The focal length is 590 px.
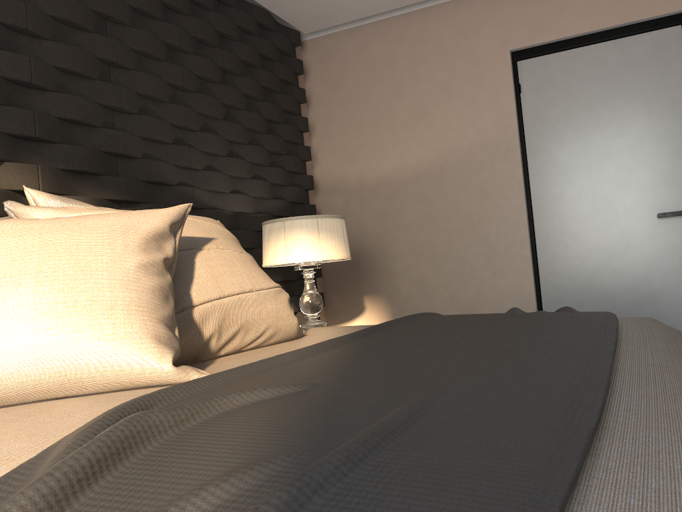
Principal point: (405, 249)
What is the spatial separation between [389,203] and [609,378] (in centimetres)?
319

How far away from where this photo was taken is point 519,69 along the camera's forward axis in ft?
12.1

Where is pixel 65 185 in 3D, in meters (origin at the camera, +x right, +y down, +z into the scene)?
(-1.30, -0.25, 2.25)

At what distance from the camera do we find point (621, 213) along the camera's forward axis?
136 inches

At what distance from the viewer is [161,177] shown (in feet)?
8.79

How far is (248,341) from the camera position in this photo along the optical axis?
1487 mm

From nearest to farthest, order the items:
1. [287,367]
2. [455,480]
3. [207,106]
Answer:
[455,480]
[287,367]
[207,106]

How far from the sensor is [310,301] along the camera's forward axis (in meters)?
3.02

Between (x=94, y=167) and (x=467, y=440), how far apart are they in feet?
7.40

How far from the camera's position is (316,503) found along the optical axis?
0.49m

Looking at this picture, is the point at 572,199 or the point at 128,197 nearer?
the point at 128,197

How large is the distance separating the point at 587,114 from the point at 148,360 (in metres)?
3.10

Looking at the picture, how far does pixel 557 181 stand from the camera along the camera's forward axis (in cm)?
359

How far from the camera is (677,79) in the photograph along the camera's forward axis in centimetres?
334

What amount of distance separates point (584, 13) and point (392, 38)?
124cm

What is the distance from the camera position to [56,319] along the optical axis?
1.00 meters

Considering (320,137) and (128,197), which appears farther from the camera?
(320,137)

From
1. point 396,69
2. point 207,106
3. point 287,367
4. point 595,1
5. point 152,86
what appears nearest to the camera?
point 287,367

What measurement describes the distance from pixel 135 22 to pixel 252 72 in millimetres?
886

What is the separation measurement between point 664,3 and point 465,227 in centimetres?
171

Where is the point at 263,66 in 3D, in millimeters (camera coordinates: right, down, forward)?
(-880, -1140, 3637)

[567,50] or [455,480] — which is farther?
[567,50]

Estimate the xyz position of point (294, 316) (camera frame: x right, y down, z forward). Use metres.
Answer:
(-0.31, 0.18, 1.63)
